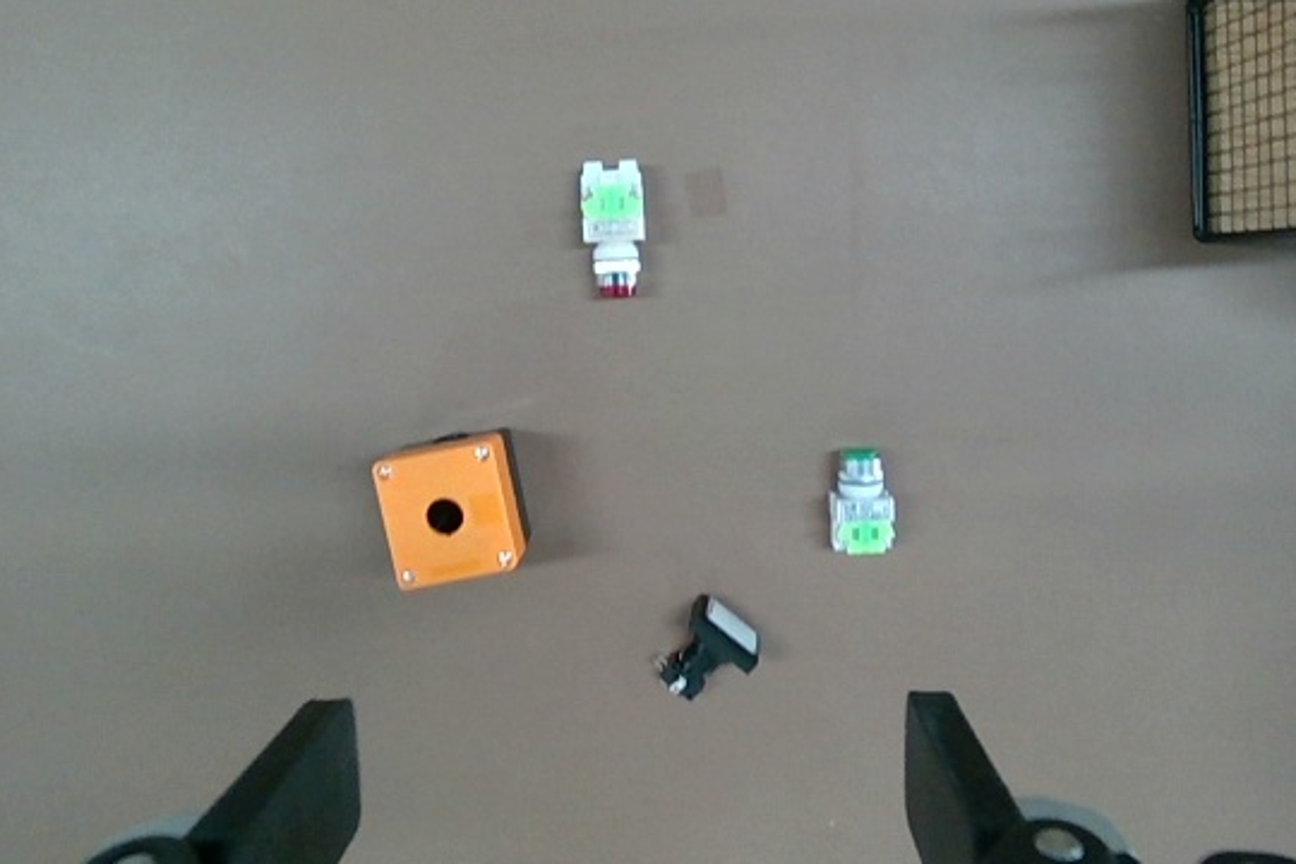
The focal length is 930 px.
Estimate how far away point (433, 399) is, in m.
0.595
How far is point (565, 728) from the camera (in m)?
0.615
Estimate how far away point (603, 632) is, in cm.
61.1
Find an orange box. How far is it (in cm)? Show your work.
Position in the image: (452, 498)
Opposite edges: (438, 440), (466, 577)
Apparent size = sqrt((466 - 438)**2 + (577 - 440)**2) = 140 px
True size ~ 8.2 cm
Depth = focal length * true size / apparent size = 930 * 8.2 / 140 = 54.5 cm
